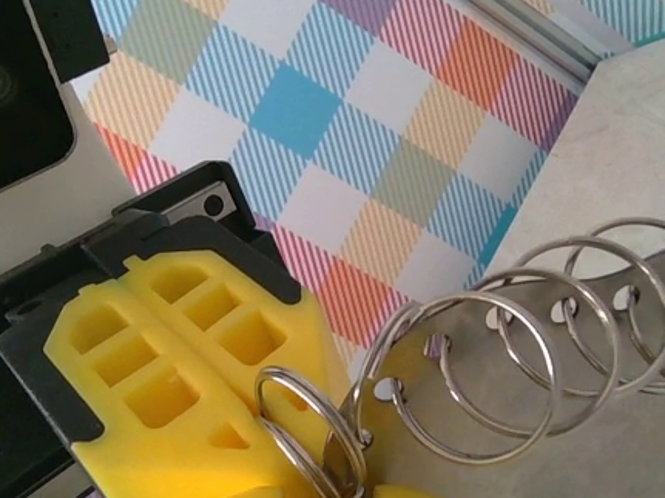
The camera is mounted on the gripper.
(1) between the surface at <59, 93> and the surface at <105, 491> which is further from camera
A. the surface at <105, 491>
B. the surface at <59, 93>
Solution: B
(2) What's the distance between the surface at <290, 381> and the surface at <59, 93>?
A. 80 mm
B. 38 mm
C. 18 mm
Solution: A
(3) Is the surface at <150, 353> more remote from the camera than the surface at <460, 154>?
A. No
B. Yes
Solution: A
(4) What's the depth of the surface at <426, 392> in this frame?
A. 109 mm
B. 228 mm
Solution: A
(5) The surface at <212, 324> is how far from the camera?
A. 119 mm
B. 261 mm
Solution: A
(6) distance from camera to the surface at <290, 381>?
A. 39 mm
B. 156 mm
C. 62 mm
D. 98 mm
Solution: D
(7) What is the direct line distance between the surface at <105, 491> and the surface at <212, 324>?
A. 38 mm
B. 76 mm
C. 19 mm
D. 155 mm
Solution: A
